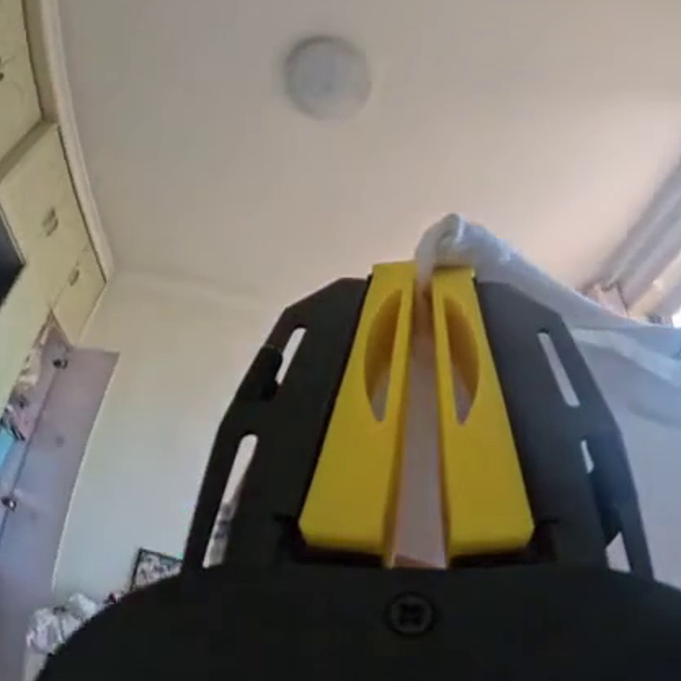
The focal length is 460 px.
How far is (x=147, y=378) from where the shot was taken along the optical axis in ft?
10.49

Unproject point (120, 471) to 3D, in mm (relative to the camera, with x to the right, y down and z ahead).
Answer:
(-1441, 876, 2827)

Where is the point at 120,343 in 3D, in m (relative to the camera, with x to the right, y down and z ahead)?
(-1.656, 0.072, 3.300)

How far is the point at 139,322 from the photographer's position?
3429 millimetres

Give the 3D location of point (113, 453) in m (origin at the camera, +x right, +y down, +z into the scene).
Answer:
(-1.506, 0.776, 2.877)

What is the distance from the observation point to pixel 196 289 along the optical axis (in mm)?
3683

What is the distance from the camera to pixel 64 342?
10.278 feet

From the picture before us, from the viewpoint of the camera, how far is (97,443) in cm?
288.6

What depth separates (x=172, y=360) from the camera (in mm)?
3301

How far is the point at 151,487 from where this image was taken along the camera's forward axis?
281.5 cm

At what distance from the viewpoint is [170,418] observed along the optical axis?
3067mm

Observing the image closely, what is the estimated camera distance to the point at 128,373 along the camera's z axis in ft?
10.44
